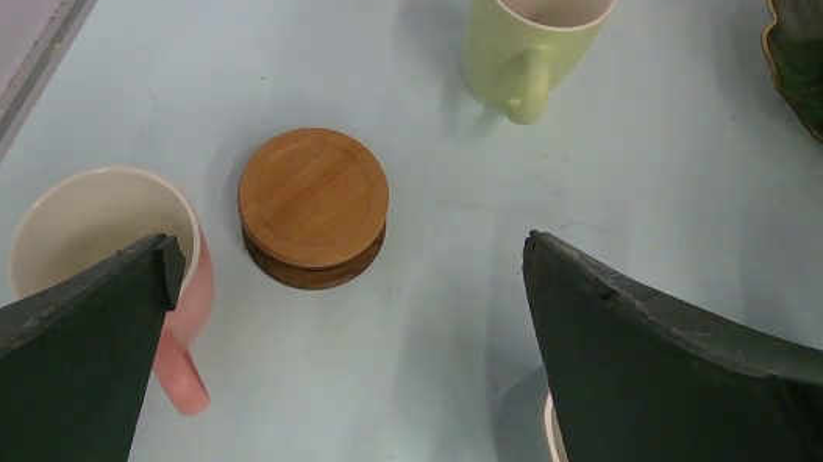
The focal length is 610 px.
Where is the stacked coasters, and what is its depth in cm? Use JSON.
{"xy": [314, 205], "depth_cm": 36.0}
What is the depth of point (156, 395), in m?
0.34
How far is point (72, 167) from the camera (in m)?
0.40
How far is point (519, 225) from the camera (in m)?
0.39
